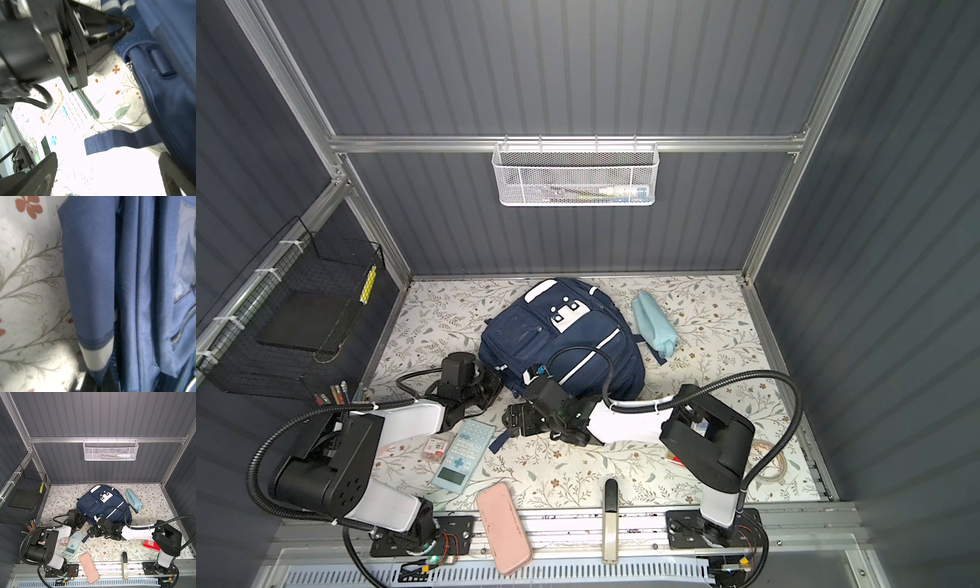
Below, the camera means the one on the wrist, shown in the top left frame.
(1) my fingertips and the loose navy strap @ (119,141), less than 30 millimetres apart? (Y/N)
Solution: N.
